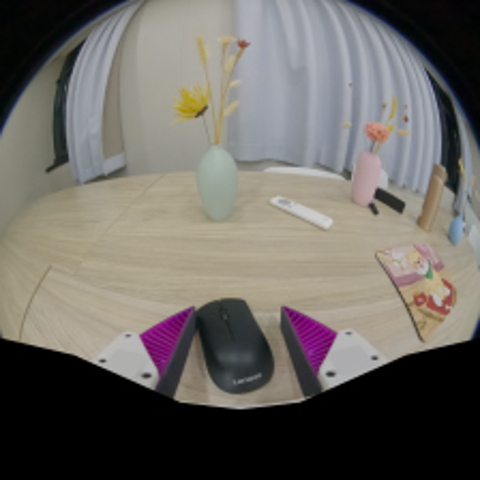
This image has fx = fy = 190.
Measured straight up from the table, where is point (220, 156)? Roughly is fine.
5 in.
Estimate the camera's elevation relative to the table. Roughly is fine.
7 in.
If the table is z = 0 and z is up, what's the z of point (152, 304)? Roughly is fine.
0 in.
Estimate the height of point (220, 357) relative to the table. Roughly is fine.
2 in.
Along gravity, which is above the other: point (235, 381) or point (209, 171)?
Point (209, 171).
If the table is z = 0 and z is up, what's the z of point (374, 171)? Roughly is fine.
4 in.
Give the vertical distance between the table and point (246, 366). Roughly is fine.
2 in.
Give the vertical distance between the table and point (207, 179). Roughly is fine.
3 in.
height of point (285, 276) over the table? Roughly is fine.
0 in.
